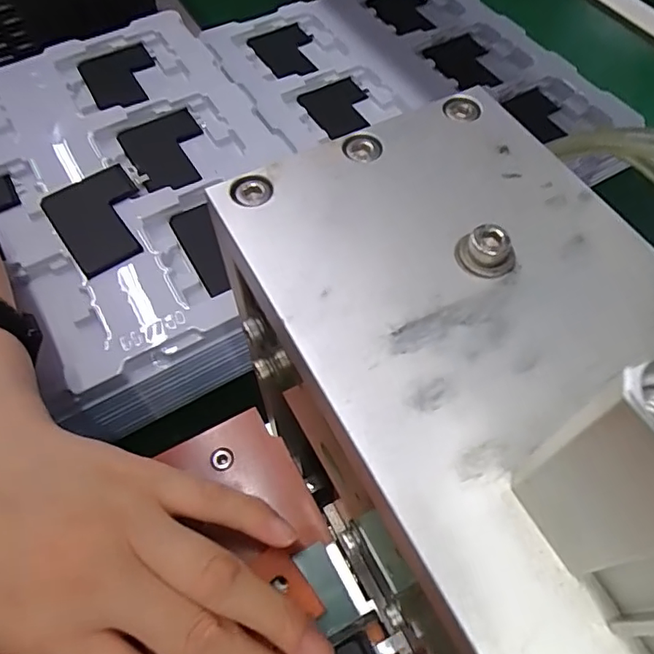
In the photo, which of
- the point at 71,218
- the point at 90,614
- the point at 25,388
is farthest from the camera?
the point at 71,218

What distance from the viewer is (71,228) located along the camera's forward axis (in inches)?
13.51

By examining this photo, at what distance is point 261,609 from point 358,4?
56.3cm

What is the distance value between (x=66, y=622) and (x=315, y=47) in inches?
20.28

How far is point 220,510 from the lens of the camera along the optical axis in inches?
7.41

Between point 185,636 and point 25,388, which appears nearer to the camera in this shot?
point 185,636

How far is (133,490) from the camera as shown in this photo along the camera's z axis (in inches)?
7.30

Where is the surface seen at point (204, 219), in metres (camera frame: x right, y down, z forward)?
(-0.084, -0.074, 0.367)

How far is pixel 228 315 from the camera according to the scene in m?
0.315

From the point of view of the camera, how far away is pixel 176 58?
1.436 feet

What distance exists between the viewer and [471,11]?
536 millimetres

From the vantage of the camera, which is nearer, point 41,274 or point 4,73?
point 41,274

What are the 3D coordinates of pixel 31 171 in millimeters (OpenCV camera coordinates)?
(-211, -111, 382)

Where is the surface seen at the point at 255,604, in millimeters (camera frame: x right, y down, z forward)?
(-23, 88, 170)

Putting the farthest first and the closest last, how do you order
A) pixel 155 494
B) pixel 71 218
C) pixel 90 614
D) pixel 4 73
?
pixel 4 73, pixel 71 218, pixel 155 494, pixel 90 614

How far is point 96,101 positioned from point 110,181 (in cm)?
9.4

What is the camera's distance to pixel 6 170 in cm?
38.0

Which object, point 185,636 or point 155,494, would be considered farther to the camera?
point 155,494

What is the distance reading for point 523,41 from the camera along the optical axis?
50.7 centimetres

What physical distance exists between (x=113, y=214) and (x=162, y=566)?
9.72 inches

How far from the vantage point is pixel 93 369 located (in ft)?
0.983

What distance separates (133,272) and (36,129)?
0.170 metres

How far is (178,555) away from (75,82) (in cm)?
40.6
